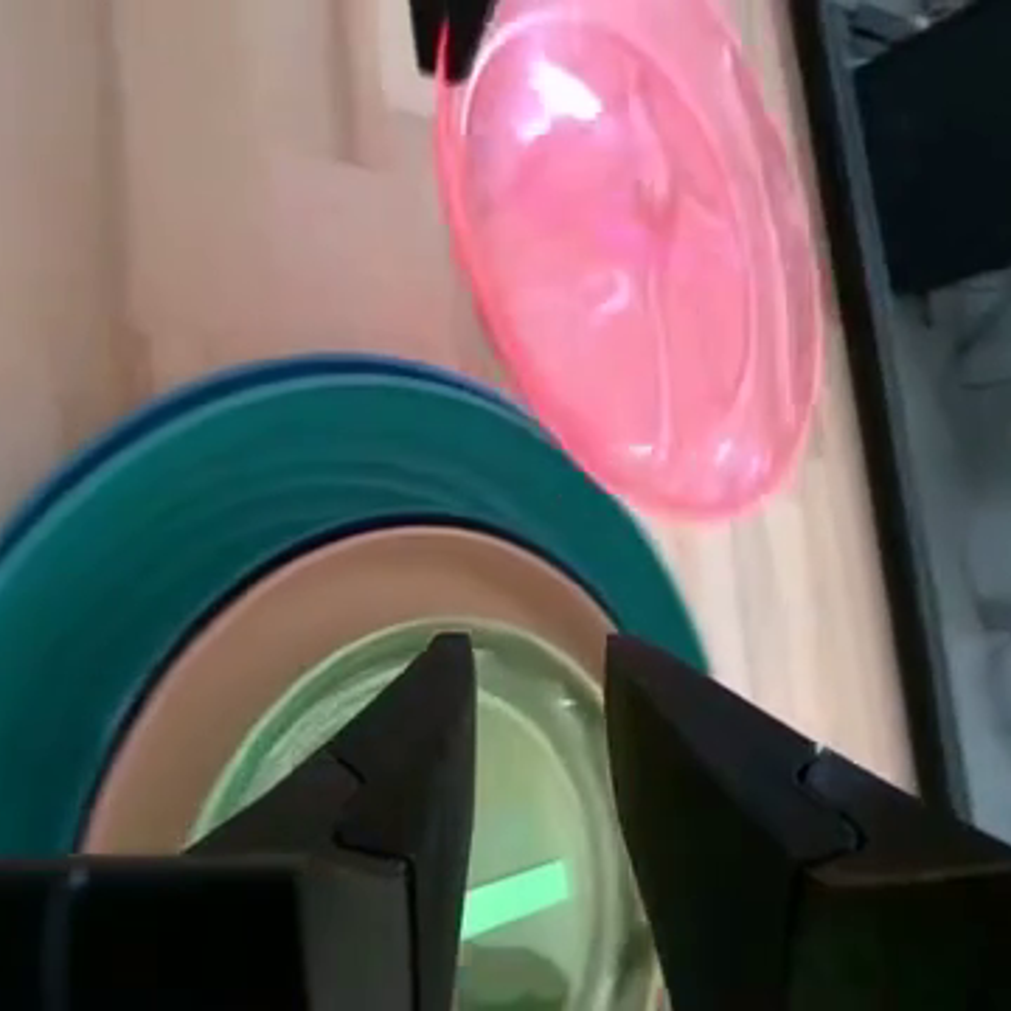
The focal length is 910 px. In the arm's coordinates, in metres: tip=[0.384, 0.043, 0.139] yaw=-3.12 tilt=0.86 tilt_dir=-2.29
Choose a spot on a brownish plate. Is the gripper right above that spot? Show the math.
Brownish plate: pixel (335, 633)
Where the gripper would land: (204, 692)
Error right in the image ≈ 0.034 m
Error up in the image ≈ 0.015 m
Image right, in the arm's axes = (cos(yaw), sin(yaw)) = (cos(-3.12), sin(-3.12)) = (-1.000, -0.022)
Image up, in the arm's axes = (-sin(yaw), cos(yaw)) = (0.022, -1.000)
Move = error right × image right + error up × image up = 0.034 × (-1.000, -0.022) + 0.015 × (0.022, -1.000) = (-0.034, -0.016) m
Target = tip + move = (0.384, 0.043) + (-0.034, -0.016) = (0.350, 0.027) m
Distance to move = √((-0.034)² + (-0.016)²) = 0.038 m
Lined up (within 0.02 m)? 0.038 ≥ 0.02, so no
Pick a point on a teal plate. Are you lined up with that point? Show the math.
Teal plate: pixel (139, 602)
Where the gripper would land: (204, 692)
Error right in the image ≈ -0.012 m
Error up in the image ≈ 0.018 m
Image right, in the arm's axes = (cos(yaw), sin(yaw)) = (cos(-3.12), sin(-3.12)) = (-1.000, -0.022)
Image up, in the arm's axes = (-sin(yaw), cos(yaw)) = (0.022, -1.000)
Move = error right × image right + error up × image up = -0.012 × (-1.000, -0.022) + 0.018 × (0.022, -1.000) = (0.012, -0.018) m
Target = tip + move = (0.384, 0.043) + (0.012, -0.018) = (0.396, 0.025) m
Distance to move = √(0.012² + (-0.018)²) = 0.022 m
Lined up (within 0.02 m)? 0.022 ≥ 0.02, so no
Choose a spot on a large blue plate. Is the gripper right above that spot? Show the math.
Large blue plate: pixel (37, 602)
Where the gripper would land: (204, 692)
Error right in the image ≈ -0.034 m
Error up in the image ≈ 0.016 m
Image right, in the arm's axes = (cos(yaw), sin(yaw)) = (cos(-3.12), sin(-3.12)) = (-1.000, -0.022)
Image up, in the arm's axes = (-sin(yaw), cos(yaw)) = (0.022, -1.000)
Move = error right × image right + error up × image up = -0.034 × (-1.000, -0.022) + 0.016 × (0.022, -1.000) = (0.034, -0.015) m
Target = tip + move = (0.384, 0.043) + (0.034, -0.015) = (0.418, 0.028) m
Distance to move = √(0.034² + (-0.015)²) = 0.037 m
Lined up (within 0.02 m)? 0.037 ≥ 0.02, so no
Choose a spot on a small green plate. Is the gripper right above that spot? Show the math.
Small green plate: pixel (515, 759)
Where the gripper would land: (204, 692)
Error right in the image ≈ 0.102 m
Error up in the image ≈ -0.016 m
Image right, in the arm's axes = (cos(yaw), sin(yaw)) = (cos(-3.12), sin(-3.12)) = (-1.000, -0.022)
Image up, in the arm's axes = (-sin(yaw), cos(yaw)) = (0.022, -1.000)
Move = error right × image right + error up × image up = 0.102 × (-1.000, -0.022) + (-0.016) × (0.022, -1.000) = (-0.102, 0.014) m
Target = tip + move = (0.384, 0.043) + (-0.102, 0.014) = (0.282, 0.057) m
Distance to move = √((-0.102)² + 0.014²) = 0.103 m
Lined up (within 0.02 m)? 0.103 ≥ 0.02, so no
